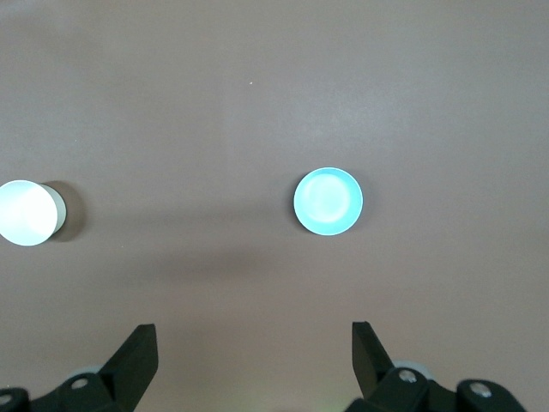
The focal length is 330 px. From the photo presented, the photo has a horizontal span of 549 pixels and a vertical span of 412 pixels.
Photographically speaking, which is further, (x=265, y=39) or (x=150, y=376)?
(x=265, y=39)

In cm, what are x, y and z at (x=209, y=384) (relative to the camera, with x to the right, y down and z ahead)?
(-13.8, 36.5, 68.1)

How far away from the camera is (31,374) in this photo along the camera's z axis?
27.00 inches

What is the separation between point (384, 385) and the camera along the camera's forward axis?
0.102 m

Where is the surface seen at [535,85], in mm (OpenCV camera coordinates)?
(454, -214, 576)

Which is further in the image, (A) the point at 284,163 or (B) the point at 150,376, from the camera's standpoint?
(A) the point at 284,163

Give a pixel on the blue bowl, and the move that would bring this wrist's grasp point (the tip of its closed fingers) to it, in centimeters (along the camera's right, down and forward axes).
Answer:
(328,201), offset (10.6, -7.1, 45.4)

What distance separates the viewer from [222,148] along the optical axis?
1.995 feet

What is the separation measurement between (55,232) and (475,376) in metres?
0.879

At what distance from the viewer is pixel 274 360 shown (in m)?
0.669

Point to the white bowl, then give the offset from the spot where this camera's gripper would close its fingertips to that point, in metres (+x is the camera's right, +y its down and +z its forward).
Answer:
[28,212], offset (-0.436, -0.051, 0.428)

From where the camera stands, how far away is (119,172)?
0.620 meters

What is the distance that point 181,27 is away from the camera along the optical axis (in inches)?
22.74

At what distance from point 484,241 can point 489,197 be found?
0.273 ft

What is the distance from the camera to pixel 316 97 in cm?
58.9

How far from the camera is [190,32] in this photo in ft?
1.898

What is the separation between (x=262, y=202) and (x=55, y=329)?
49.7 cm

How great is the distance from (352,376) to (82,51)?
802 mm

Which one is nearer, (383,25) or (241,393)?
(383,25)
